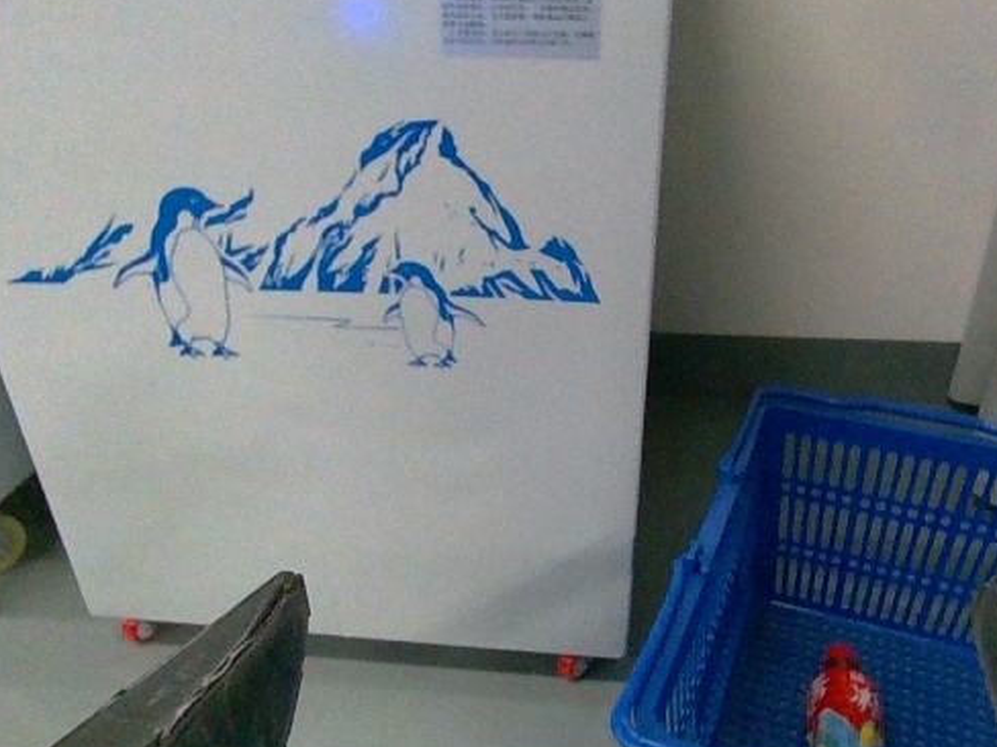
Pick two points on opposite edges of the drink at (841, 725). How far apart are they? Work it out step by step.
True size ≈ 5.8 cm
Endpoints: (808, 725), (881, 725)
Apparent size = 881 − 808 = 73 px
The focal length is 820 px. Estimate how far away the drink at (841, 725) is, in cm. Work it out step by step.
Depth = focal length × true size ÷ apparent size = 820 × 5.8 ÷ 73 = 65.2 cm
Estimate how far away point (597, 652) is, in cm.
77.0
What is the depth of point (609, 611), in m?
0.748
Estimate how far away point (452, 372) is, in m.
0.624
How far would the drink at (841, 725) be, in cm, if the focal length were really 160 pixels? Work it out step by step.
Depth = focal length × true size ÷ apparent size = 160 × 5.8 ÷ 73 = 12.7 cm
